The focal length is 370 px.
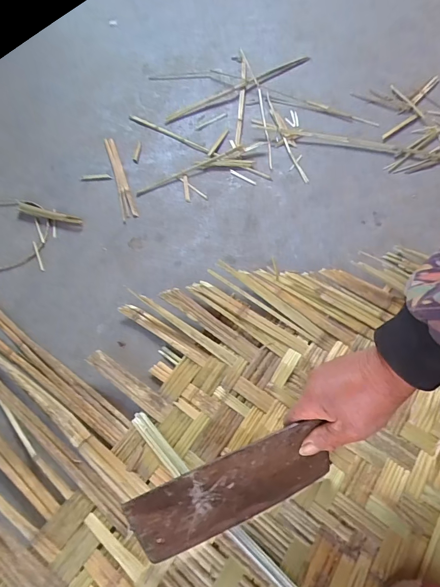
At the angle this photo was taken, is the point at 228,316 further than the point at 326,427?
Yes

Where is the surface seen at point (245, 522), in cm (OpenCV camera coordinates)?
(2.6, 23.9, 38.3)

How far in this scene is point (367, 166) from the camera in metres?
0.686

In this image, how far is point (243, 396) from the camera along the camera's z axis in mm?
453

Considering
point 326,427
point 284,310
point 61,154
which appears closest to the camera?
point 326,427

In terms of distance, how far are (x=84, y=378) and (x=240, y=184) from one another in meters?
0.431

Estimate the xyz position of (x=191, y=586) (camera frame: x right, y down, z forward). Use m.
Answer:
(-0.028, 0.284, 0.356)

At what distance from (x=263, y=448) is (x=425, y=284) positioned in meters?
0.200

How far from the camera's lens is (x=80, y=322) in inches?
21.16

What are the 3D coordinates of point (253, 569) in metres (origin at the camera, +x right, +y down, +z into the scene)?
(0.033, 0.272, 0.361)

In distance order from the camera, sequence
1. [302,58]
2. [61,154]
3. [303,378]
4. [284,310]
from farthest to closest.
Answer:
[302,58]
[61,154]
[284,310]
[303,378]

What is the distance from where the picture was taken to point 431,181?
25.63 inches

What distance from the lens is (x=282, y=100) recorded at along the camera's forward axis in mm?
820

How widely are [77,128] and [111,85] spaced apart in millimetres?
177

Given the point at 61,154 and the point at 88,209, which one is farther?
the point at 61,154

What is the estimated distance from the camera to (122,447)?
42.9 centimetres

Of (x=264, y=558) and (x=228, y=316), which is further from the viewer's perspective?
(x=228, y=316)

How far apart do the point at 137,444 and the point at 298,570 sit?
0.210 meters

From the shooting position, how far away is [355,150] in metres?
0.712

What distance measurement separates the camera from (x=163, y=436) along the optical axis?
431 mm

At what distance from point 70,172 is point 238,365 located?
0.526 metres

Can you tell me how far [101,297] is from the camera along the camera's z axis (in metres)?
0.561

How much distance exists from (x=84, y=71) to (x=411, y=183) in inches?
33.19
